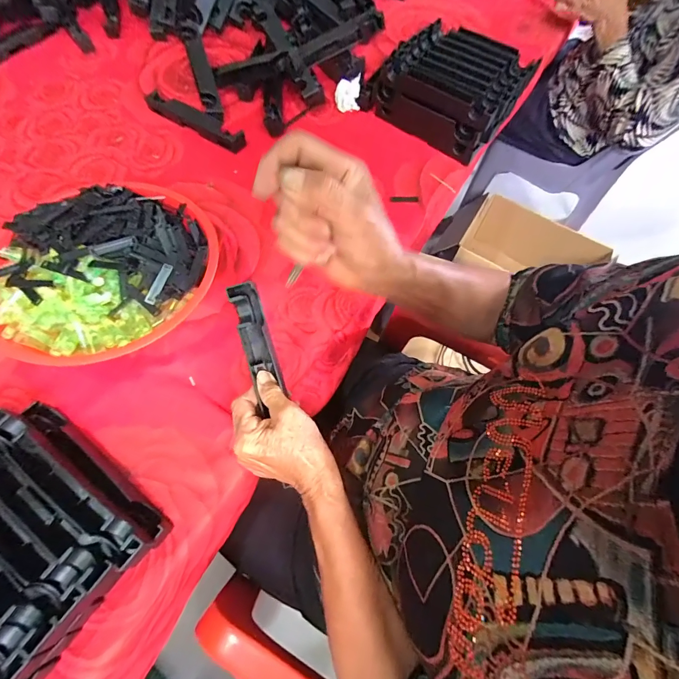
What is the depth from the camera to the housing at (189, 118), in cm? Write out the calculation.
Opposite edges: (146, 95), (244, 146)
Physical span across the view ~ 18.7 cm
Apparent span = sqrt((244 - 146)**2 + (146 - 95)**2) = 110 px
Focal length ~ 350 px
Distance = focal length * physical span / apparent span = 350 * 18.7 / 110 = 59.5 cm
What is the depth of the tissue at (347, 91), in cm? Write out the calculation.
Opposite edges: (343, 78), (343, 113)
Physical span across the view ~ 6.2 cm
Apparent span = 113 - 78 = 35 px
Distance = focal length * physical span / apparent span = 350 * 6.2 / 35 = 62.0 cm
